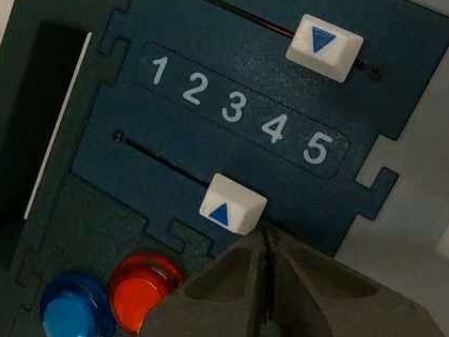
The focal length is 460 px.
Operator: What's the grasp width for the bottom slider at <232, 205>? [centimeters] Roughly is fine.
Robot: 2
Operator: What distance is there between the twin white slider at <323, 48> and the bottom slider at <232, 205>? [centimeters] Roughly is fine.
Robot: 5
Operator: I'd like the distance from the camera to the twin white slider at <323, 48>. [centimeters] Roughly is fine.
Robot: 12
